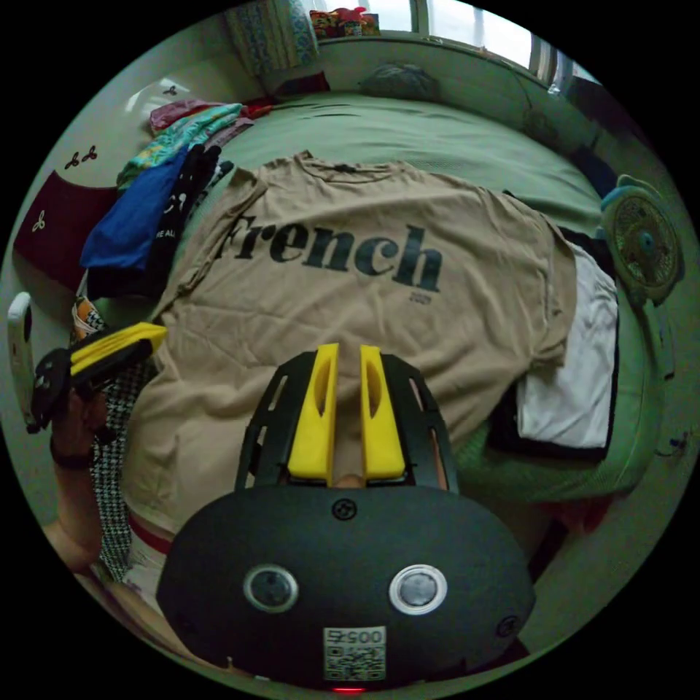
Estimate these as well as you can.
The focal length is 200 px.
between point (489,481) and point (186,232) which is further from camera Point (186,232).
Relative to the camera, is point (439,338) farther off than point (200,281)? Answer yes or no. No.
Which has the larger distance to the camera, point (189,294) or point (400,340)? Point (189,294).
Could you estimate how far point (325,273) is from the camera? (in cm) Around 25.7 centimeters.
